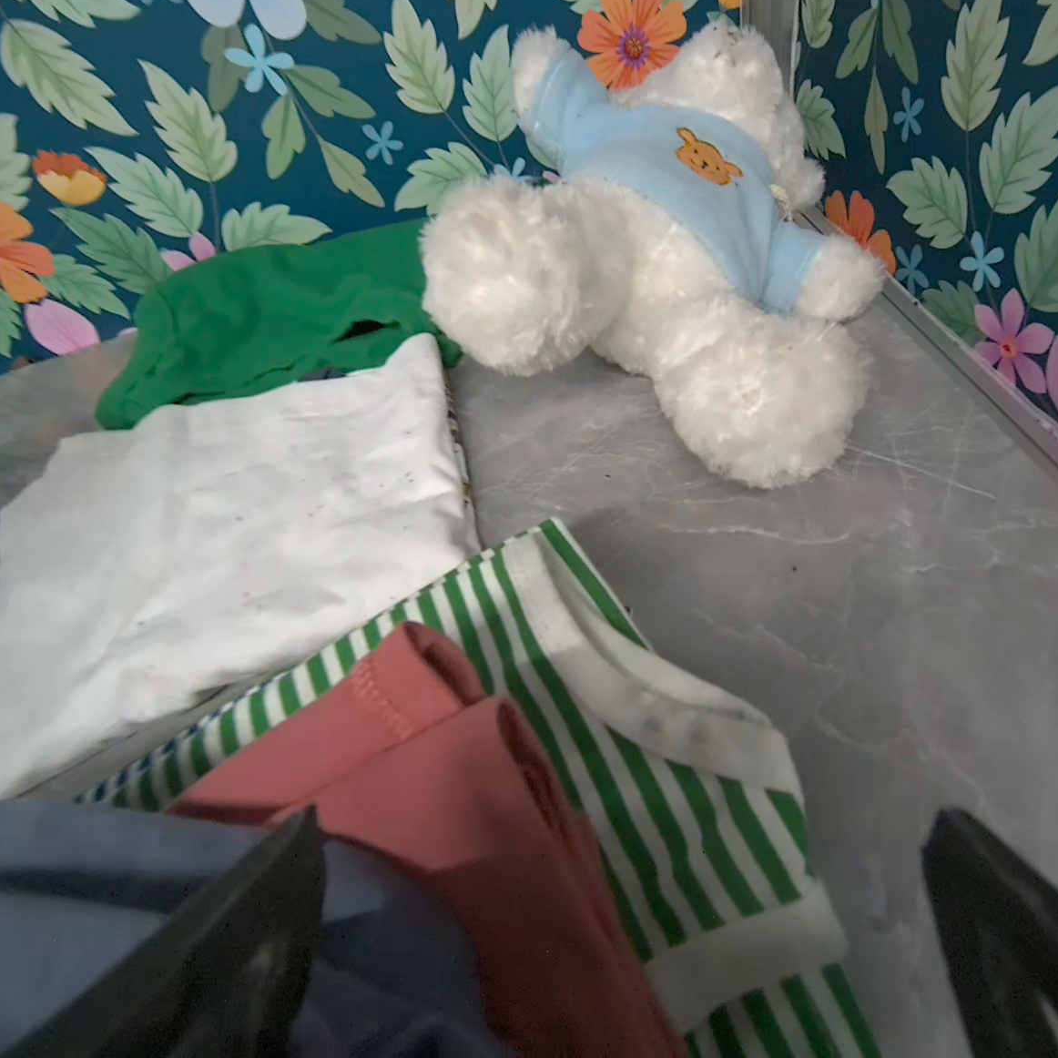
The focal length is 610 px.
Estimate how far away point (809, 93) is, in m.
0.430
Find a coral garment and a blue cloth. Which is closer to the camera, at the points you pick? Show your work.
Coral garment: at (421, 768), depth ≈ 13.1 cm
Blue cloth: at (669, 153), depth ≈ 28.2 cm
Comparison: 13.1 < 28.2
Closer to the camera: coral garment
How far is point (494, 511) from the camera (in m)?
0.307
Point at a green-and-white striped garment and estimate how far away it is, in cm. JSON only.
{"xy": [724, 908], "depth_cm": 13.4}
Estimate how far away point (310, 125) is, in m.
0.430
